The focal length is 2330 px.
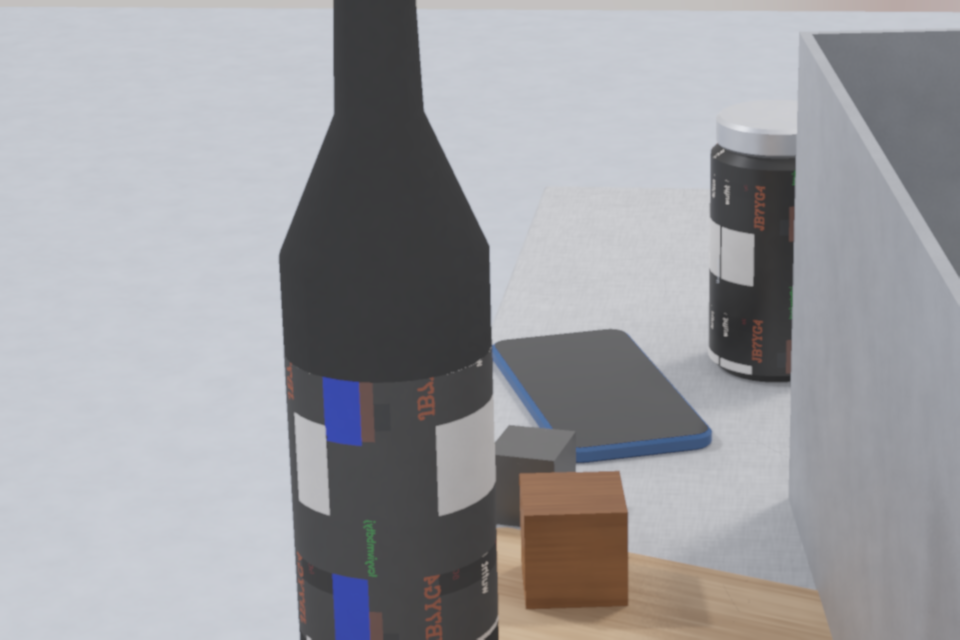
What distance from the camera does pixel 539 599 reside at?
97.5 cm

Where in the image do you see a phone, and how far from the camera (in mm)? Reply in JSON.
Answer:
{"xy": [601, 394], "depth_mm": 1186}

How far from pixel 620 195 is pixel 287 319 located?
0.74 meters

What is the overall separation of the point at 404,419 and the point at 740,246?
0.41 meters

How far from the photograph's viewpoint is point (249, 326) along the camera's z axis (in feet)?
11.44

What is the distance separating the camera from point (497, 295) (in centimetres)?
359.2

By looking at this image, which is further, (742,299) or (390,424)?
(742,299)

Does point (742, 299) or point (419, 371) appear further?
point (742, 299)

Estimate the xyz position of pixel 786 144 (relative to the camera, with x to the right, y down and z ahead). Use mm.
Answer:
(154, -88, 1171)

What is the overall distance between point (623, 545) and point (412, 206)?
226 mm

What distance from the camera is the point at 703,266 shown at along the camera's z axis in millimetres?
1400

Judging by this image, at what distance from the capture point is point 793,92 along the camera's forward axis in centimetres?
472.9

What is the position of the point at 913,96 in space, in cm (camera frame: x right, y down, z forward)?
(18.8, -9.7, 101.1)

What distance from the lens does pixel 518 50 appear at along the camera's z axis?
5.14m

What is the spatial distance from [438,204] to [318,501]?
0.12 metres

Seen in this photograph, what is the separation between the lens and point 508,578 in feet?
3.30

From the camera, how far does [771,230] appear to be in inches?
46.63

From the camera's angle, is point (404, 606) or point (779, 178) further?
point (779, 178)
